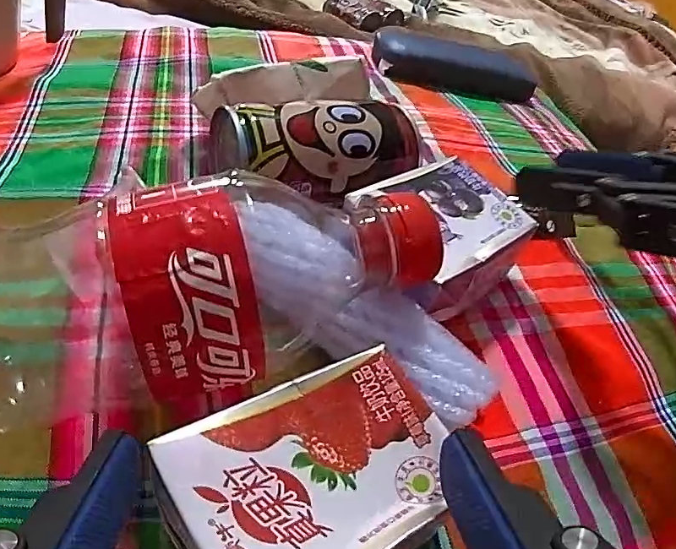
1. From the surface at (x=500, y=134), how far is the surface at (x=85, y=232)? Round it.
about 30cm
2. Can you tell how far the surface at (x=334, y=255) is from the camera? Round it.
about 13cm
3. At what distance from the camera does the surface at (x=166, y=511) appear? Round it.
about 11cm
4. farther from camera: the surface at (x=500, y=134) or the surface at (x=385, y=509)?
the surface at (x=500, y=134)
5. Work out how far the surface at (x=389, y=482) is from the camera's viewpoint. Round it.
about 11cm
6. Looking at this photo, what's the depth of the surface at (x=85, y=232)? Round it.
about 11cm
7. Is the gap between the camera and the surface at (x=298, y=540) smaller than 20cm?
yes
